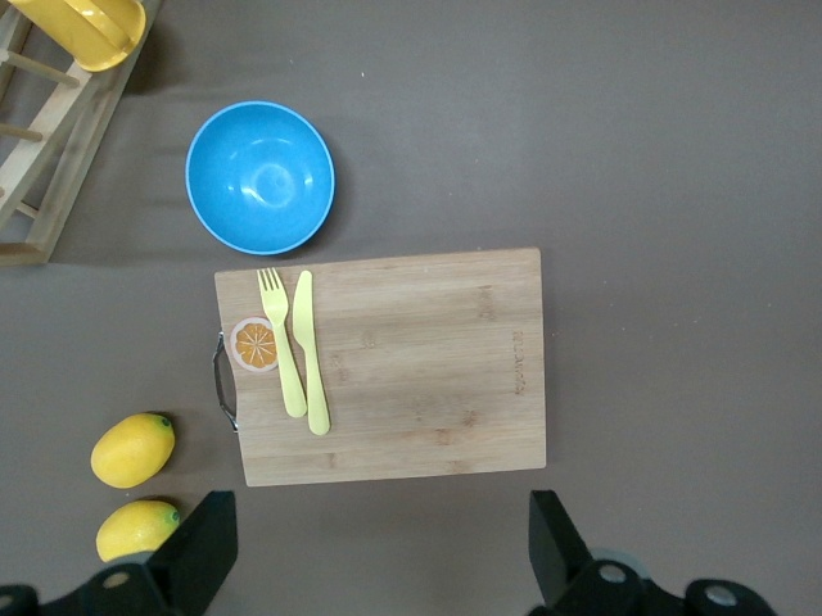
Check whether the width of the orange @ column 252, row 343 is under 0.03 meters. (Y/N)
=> N.
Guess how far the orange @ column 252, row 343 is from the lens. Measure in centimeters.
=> 51.1
